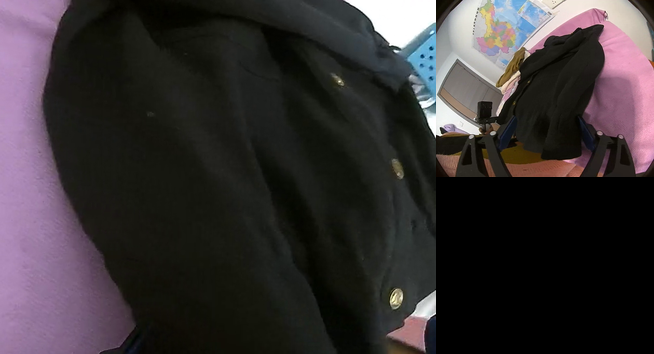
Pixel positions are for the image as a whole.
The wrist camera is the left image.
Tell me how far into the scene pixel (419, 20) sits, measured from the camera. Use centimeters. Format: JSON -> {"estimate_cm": 68.5}
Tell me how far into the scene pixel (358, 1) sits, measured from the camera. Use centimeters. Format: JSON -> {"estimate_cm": 61.6}
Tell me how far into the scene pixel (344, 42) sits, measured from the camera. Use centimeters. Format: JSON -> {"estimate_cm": 26.1}
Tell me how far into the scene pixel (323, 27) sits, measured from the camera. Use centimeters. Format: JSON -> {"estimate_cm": 24.1}
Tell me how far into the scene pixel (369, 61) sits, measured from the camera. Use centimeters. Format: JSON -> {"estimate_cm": 29.0}
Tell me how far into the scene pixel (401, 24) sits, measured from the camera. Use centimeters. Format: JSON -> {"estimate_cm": 69.9}
